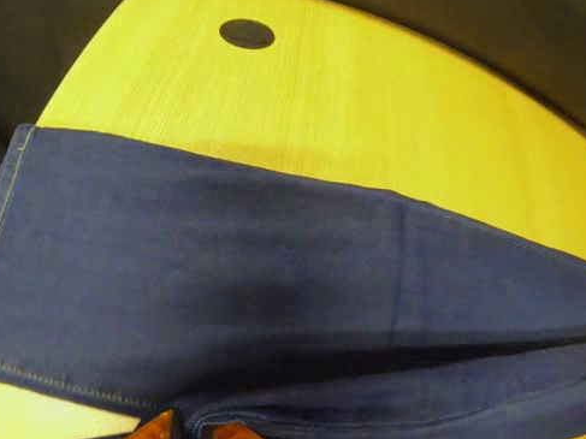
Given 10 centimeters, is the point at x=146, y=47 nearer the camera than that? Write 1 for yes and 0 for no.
0
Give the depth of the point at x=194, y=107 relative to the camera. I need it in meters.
Roughly 0.268 meters from the viewpoint.
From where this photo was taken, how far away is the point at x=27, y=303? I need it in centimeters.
18.3 centimeters.
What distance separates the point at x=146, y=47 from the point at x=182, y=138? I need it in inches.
Roughly 4.6 inches.
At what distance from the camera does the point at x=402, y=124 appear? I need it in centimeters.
The depth is 32.6 centimeters.
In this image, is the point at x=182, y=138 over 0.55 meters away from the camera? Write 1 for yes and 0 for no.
0
